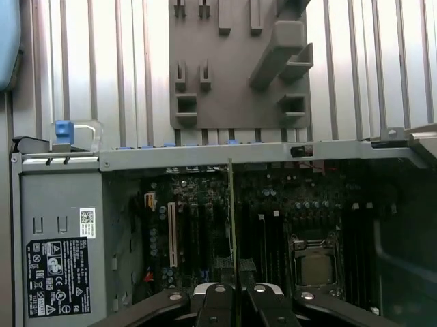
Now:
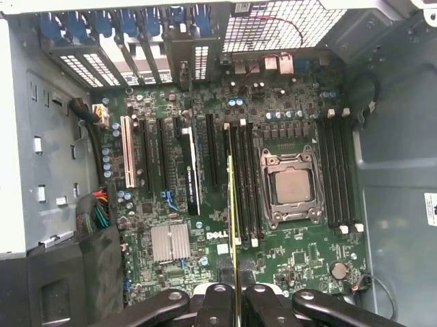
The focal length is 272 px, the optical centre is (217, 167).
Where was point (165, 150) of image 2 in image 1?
[205, 233]
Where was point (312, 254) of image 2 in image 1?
out of view
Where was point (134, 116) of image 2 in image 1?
[179, 203]
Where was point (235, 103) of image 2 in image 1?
[270, 193]
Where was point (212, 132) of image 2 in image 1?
[248, 219]
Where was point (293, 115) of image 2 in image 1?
[320, 204]
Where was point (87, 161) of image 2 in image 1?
[138, 246]
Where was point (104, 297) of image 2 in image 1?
out of view
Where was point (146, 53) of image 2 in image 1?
[201, 170]
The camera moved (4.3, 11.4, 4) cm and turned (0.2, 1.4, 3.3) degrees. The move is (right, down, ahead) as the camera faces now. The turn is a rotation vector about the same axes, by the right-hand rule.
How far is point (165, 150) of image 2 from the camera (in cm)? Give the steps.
Same point in image 1: (205, 233)
Lens distortion: small
Without the rotation = (205, 233) rotated by (-0.2, -1.4, -3.3) degrees = (202, 235)
Shift in y = 235 - 150 = 85 px
Pixels from centre = 235 - 167 = 68 px
Depth = (focal length * move down - pixels from centre * move ahead) / shift = (272 * 11.4 - 68 * 4) / 85 = (3100.8 - 272) / 85 = 2828.8 / 85 = 33.3 cm
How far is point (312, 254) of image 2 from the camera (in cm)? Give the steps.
Same point in image 1: out of view, so can't triangulate
Depth ≈ 34.7 cm
